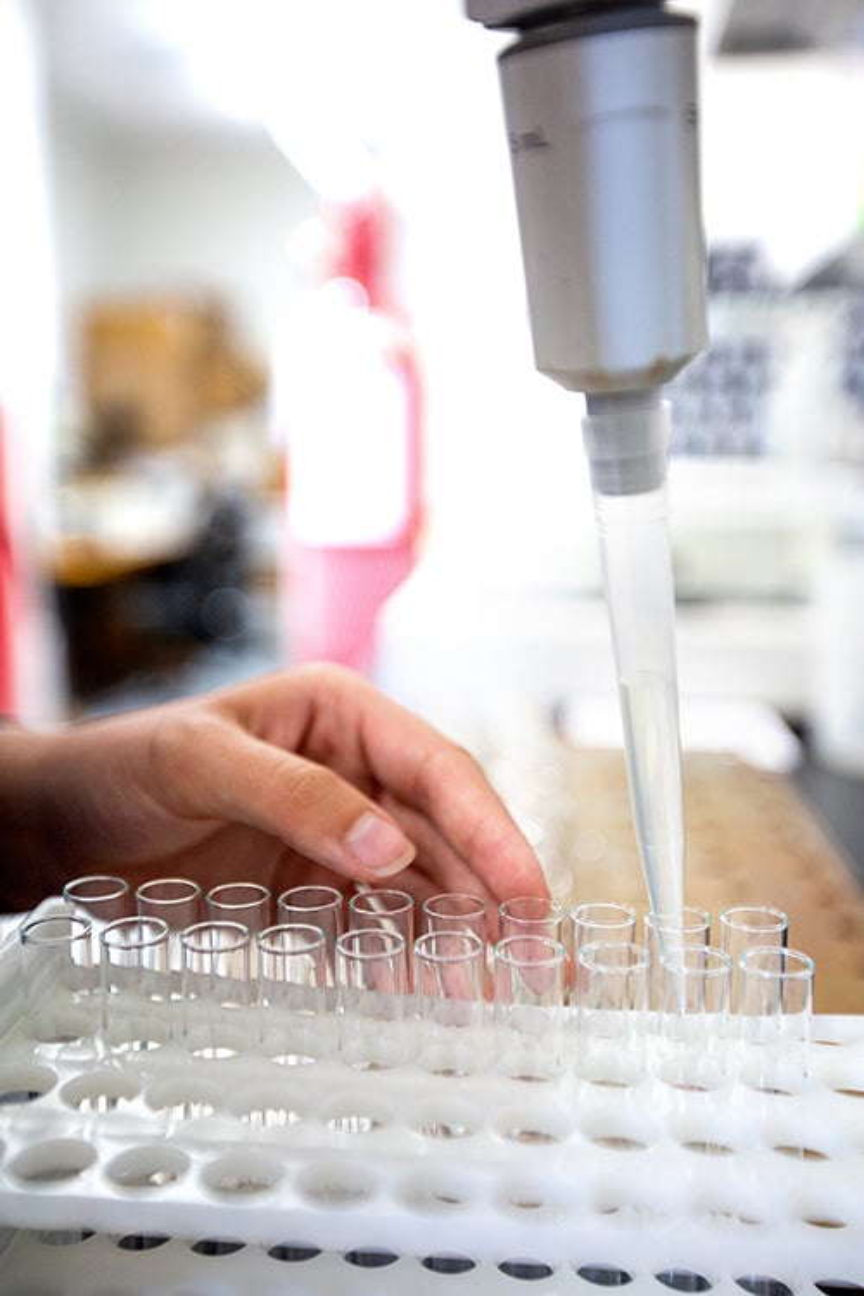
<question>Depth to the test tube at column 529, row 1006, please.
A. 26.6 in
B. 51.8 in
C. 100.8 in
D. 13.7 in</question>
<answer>D</answer>
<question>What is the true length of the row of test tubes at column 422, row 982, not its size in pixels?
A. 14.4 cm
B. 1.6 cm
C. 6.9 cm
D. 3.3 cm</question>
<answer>A</answer>
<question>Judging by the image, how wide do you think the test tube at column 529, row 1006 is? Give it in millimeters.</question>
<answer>12 mm</answer>
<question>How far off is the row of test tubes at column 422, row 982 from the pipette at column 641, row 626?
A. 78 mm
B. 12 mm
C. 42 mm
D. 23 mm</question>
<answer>A</answer>
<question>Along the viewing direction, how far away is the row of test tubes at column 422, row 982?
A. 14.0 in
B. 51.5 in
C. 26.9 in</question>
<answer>A</answer>
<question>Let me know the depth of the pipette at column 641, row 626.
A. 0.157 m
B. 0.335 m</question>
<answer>B</answer>
